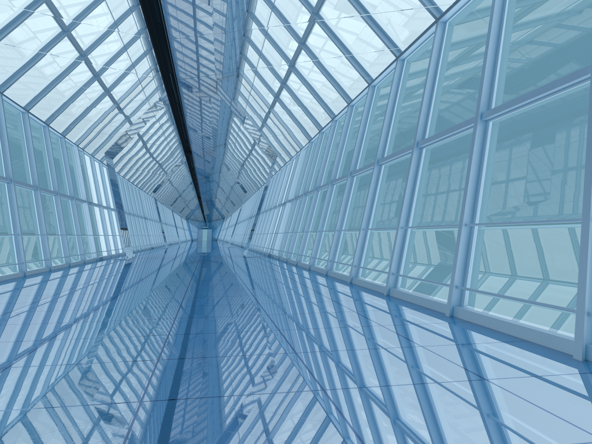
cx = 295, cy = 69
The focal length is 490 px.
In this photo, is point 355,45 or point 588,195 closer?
point 588,195

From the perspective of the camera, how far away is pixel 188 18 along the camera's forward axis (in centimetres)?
659

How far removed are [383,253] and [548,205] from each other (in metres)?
19.5

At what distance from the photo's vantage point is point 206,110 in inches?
454

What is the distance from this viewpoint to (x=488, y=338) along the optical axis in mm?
4132

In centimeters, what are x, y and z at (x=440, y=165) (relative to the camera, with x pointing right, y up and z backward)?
(958, -635, -3250)

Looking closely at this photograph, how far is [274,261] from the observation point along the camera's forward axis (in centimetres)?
1674

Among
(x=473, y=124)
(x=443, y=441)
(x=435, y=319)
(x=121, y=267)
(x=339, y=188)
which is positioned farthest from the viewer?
(x=339, y=188)

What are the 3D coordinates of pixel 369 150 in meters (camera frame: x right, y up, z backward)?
(4.37, -4.82, -29.27)

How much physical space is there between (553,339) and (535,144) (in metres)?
39.9

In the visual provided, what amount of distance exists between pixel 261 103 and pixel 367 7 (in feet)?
17.2

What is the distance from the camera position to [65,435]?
221 cm

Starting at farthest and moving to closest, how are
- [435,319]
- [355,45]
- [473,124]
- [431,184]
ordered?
1. [431,184]
2. [355,45]
3. [473,124]
4. [435,319]

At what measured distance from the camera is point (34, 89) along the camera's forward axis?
38.4ft

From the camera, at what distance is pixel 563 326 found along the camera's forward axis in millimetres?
35073

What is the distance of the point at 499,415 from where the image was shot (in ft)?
7.81

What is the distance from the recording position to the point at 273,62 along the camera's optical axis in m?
9.14

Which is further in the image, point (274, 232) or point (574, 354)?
point (274, 232)

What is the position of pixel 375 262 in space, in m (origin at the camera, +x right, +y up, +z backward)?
(4.03, -9.76, -24.80)

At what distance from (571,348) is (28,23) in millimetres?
7694

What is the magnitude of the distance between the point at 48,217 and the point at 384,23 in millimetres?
27149

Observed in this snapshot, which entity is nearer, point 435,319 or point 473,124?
point 435,319

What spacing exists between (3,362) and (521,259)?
123 feet
